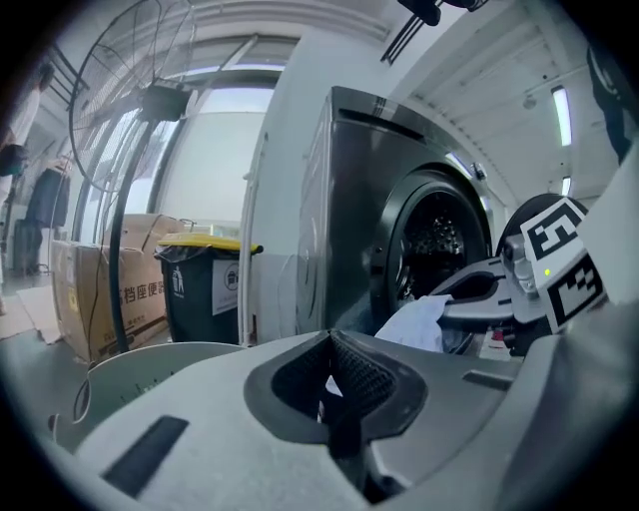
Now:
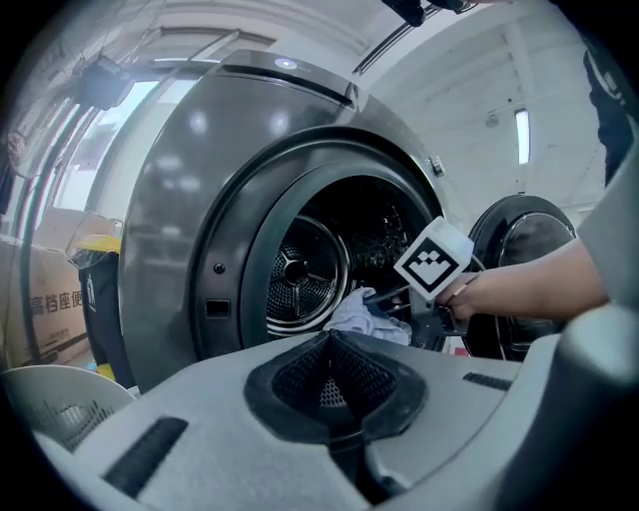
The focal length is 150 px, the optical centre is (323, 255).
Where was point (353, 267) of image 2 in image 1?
[406, 254]
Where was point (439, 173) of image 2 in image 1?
[482, 176]
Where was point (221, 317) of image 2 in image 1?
[378, 275]
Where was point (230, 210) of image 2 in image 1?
[381, 220]
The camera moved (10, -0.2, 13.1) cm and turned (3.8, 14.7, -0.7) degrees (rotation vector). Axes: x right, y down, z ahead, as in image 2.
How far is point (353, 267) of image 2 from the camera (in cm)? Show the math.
In image 1: (406, 254)
Lens distortion: small
Corrected for the turn = (406, 254) rotated by (-3.8, -14.7, 0.7) degrees = (361, 264)
Shift in x = 361 - 353 = 8 px, too small to triangulate
Depth by eye ≈ 70.4 cm
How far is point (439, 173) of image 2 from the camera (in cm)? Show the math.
In image 1: (482, 176)
Lens distortion: too large to triangulate
Depth by eye ≈ 30.8 cm
